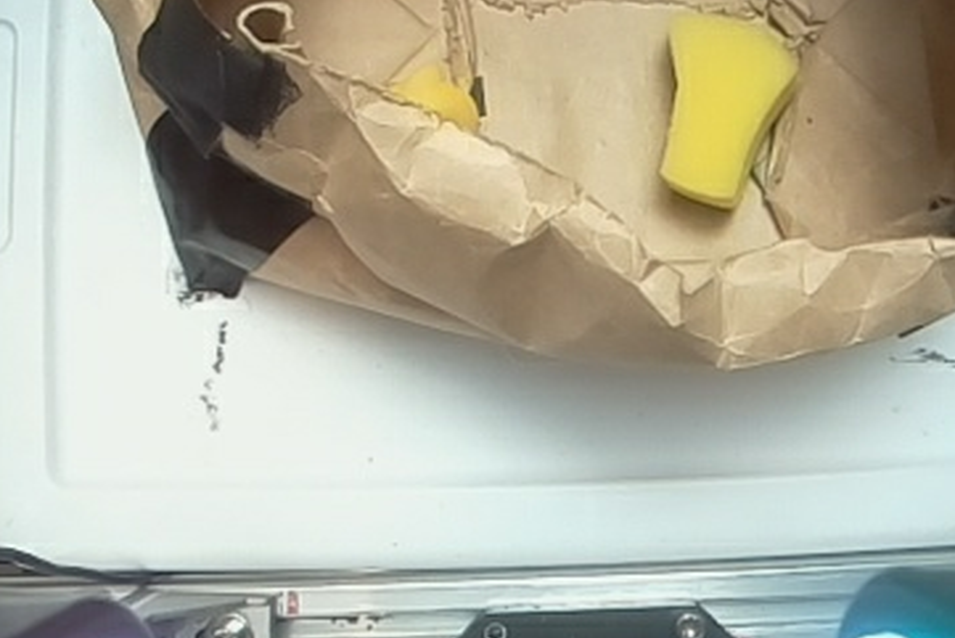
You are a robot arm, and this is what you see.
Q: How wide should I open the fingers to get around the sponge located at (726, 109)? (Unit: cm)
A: approximately 3.3 cm
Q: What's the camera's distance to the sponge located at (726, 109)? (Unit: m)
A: approximately 0.269 m
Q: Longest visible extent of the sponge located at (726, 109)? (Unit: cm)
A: approximately 5.9 cm
